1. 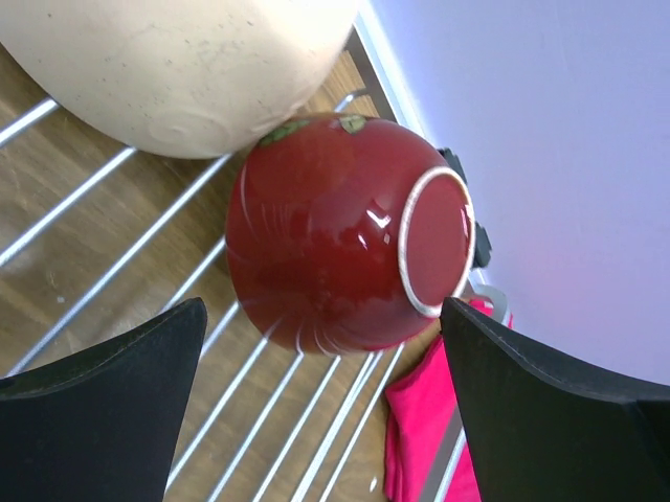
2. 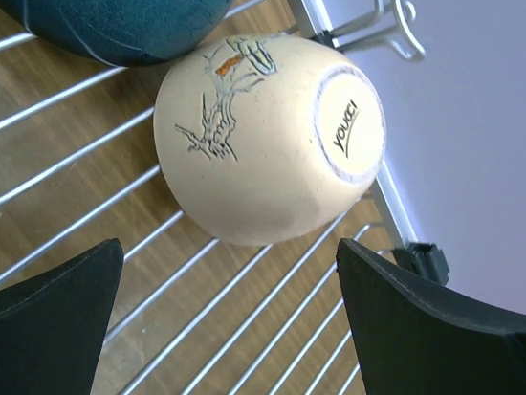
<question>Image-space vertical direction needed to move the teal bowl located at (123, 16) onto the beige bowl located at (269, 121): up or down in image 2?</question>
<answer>Down</answer>
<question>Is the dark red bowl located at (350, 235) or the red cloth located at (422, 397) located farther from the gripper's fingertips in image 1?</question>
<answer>The red cloth</answer>
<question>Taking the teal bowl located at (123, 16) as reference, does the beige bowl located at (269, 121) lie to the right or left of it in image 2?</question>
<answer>Right</answer>
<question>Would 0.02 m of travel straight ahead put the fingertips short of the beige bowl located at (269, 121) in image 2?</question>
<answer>Yes</answer>
